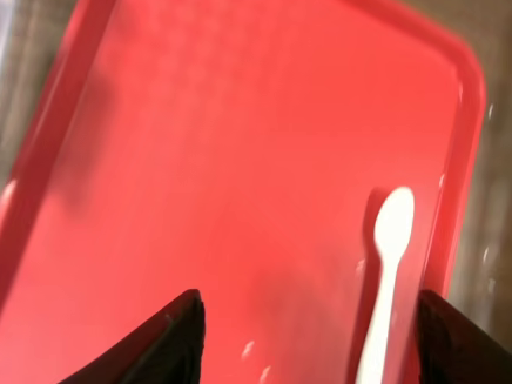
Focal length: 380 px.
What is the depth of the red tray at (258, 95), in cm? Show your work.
Real size ≈ 32.5 cm
Opposite edges: (14, 171), (469, 173)
Size in pixels = √((469 - 14)² + (173 - 171)²) = 455 px
Depth = focal length × real size / size in pixels = 380 × 32.5 / 455 = 27.1 cm
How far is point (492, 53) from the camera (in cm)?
35.5
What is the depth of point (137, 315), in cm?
23.0
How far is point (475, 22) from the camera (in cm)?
34.9
